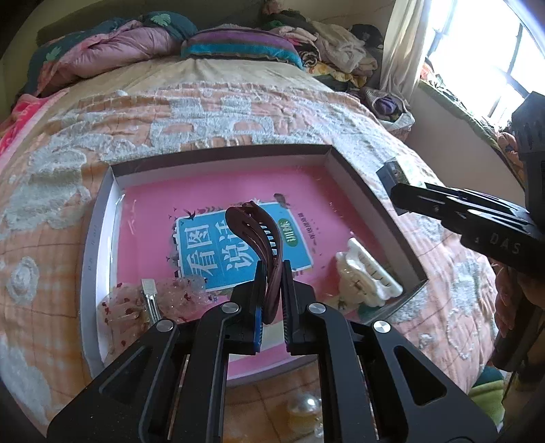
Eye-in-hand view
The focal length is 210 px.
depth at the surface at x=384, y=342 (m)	0.05
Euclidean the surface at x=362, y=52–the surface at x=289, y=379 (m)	1.91
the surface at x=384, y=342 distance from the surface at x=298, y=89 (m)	0.62
